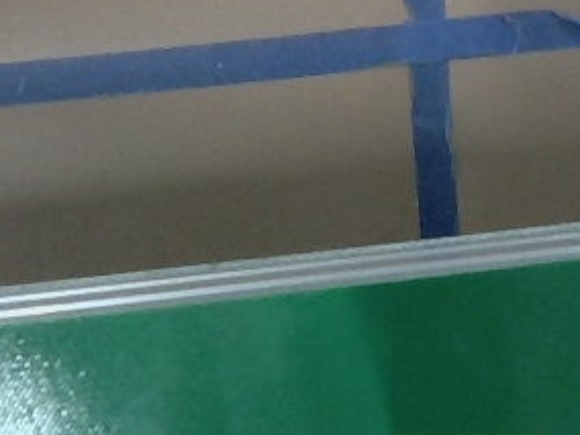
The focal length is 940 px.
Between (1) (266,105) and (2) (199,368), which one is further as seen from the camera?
(1) (266,105)

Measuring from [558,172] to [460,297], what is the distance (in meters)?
0.075

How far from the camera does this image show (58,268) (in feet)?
0.816

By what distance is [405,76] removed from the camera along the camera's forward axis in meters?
0.237

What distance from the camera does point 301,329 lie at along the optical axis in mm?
180

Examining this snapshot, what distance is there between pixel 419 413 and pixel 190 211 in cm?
9.0

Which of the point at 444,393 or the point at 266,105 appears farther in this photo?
the point at 266,105

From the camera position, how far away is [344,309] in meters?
0.179

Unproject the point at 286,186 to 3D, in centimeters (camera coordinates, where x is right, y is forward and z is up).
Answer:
(-0.1, 24.2, 0.8)

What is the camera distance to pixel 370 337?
0.591 ft

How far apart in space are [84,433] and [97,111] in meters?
0.089

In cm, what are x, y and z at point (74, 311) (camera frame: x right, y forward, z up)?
(-4.0, 18.2, -1.8)

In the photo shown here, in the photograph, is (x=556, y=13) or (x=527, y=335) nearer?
(x=527, y=335)

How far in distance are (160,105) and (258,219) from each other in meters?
0.037

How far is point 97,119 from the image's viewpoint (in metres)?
0.243

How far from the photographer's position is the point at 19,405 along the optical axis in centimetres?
18.6

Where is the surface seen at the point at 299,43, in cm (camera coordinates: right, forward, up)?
(0.3, 23.7, 4.2)

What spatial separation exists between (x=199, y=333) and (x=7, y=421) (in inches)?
1.63

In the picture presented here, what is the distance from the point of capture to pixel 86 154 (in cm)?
24.4

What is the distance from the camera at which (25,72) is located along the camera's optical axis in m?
0.242

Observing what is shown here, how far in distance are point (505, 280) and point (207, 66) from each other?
0.327 feet
